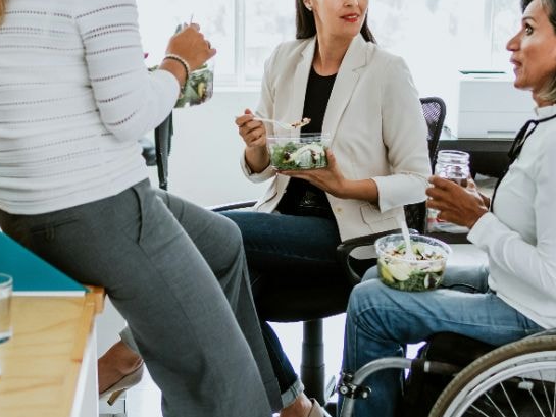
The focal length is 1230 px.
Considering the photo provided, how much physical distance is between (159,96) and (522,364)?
833mm

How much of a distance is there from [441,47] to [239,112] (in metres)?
1.07

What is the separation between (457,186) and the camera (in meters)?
2.53

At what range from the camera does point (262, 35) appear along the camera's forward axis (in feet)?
19.2

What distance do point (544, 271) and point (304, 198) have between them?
0.92m

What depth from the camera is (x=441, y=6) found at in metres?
5.89

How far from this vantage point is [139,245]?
214 cm

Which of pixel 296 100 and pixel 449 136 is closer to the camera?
pixel 296 100

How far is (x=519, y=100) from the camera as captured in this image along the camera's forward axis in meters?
5.42

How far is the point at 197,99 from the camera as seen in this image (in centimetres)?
261

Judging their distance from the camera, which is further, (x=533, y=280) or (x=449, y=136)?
(x=449, y=136)

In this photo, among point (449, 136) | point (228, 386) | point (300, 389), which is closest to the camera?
point (228, 386)

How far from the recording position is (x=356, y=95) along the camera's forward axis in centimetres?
309

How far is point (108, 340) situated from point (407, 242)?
1.09 metres

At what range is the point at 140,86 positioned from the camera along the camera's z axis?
2.04 metres

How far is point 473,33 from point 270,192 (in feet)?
9.88

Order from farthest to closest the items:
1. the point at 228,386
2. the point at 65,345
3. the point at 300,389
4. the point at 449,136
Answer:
the point at 449,136
the point at 300,389
the point at 228,386
the point at 65,345

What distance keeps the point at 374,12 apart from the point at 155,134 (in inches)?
75.7

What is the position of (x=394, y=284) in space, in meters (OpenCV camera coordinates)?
(0.25, 0.16, 2.60)

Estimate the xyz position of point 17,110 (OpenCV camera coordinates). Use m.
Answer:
(-0.42, -0.16, 2.02)

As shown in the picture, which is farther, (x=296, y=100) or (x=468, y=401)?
(x=296, y=100)

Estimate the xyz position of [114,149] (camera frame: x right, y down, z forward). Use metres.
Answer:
(-0.28, -0.10, 2.12)

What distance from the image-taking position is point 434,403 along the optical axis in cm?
245
